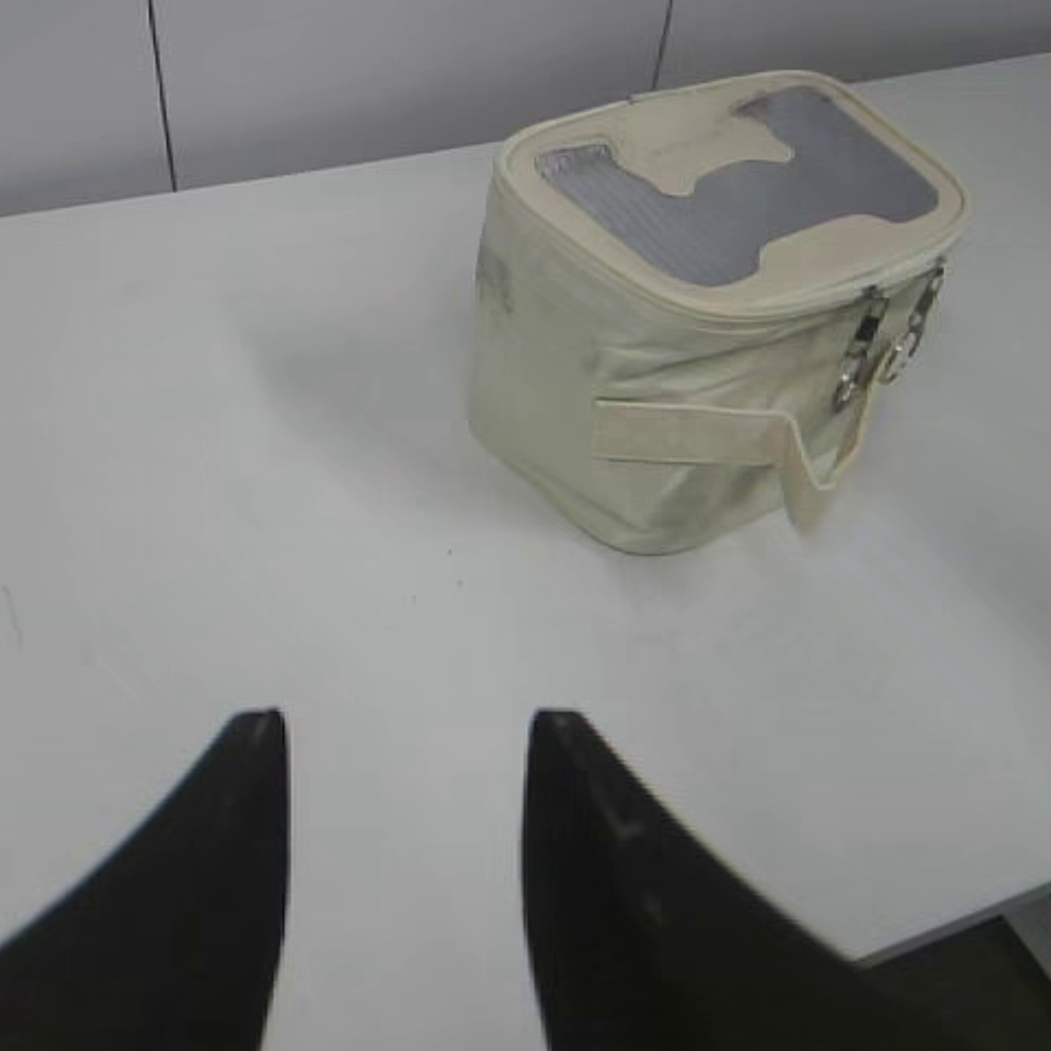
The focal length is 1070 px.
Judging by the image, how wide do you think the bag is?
177 millimeters
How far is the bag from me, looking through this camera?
381 millimeters
